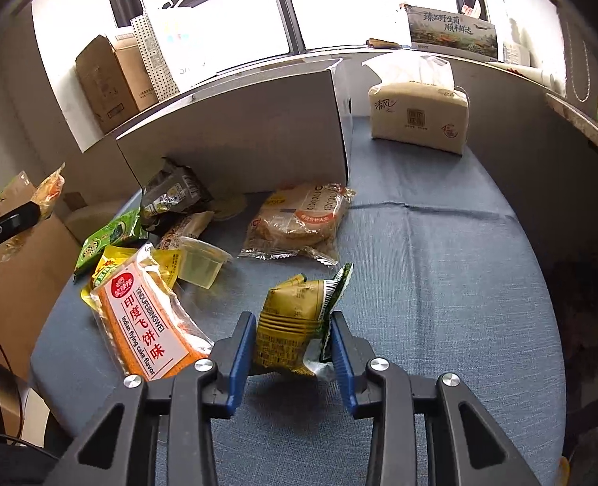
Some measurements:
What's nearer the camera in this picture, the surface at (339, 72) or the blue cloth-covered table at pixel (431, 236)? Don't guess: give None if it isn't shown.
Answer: Checking the surface at (339, 72) against the blue cloth-covered table at pixel (431, 236), the one with less depth is the blue cloth-covered table at pixel (431, 236).
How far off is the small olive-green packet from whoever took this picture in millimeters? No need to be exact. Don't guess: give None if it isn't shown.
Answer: Seen from the camera, the small olive-green packet lies at a depth of 104 mm.
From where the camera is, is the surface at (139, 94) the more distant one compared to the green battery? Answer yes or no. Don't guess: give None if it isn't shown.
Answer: None
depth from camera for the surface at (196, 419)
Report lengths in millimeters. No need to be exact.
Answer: The surface at (196, 419) lies at roughly 49 mm from the camera.
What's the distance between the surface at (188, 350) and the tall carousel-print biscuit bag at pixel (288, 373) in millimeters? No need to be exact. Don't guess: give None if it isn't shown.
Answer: None
